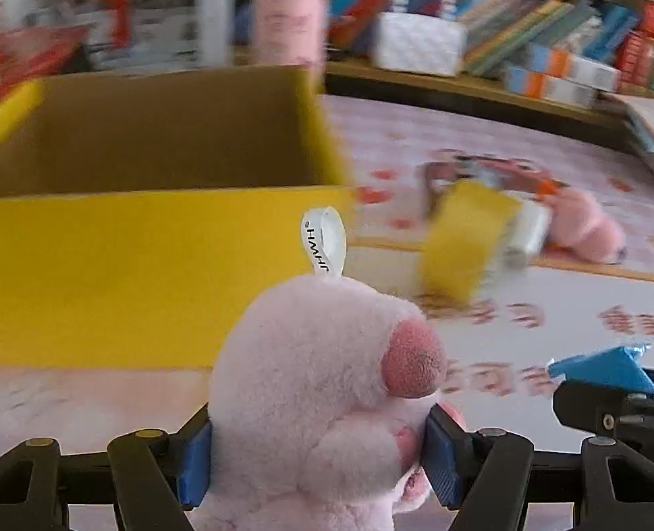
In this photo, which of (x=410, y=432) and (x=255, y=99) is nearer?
(x=410, y=432)

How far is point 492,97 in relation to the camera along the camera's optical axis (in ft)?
2.263

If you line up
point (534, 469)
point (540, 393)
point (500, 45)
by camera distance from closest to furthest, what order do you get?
point (534, 469) < point (540, 393) < point (500, 45)

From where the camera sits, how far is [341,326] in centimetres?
12.2

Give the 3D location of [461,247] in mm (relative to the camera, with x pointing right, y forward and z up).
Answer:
(83, 304, 11)

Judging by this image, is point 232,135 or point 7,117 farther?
point 232,135

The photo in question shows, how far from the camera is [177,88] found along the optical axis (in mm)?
380

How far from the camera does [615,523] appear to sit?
5.9 centimetres

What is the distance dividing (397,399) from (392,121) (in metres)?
0.558

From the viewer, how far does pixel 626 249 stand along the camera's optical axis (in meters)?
0.445

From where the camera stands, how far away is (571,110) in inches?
26.85

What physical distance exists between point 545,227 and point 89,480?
1.330 ft

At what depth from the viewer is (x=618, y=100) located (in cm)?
60.5

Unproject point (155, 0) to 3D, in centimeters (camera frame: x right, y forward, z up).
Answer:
(-30.7, 78.3, 48.2)

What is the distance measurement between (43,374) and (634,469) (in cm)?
29.5

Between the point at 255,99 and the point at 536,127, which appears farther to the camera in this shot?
the point at 536,127

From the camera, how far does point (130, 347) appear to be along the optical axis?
0.265m

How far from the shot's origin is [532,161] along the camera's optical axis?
58.4cm

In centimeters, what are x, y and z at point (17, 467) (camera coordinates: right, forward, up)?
(-5.9, 7.7, -3.8)

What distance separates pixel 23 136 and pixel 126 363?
22.0 cm

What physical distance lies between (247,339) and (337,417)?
3.1cm

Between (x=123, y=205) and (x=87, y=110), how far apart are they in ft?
0.729

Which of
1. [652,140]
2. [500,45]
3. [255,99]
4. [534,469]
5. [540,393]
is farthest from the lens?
[500,45]
